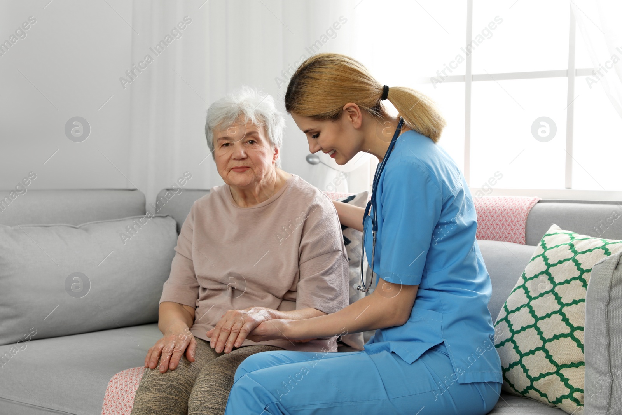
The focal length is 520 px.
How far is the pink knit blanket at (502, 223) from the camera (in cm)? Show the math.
Opposite edges: (472, 199), (539, 199)
Physical size ~ 23.4 cm
Apparent size = 539 - 472 = 67 px
Distance from the camera = focal length * physical size / apparent size = 520 * 23.4 / 67 = 181.6 cm
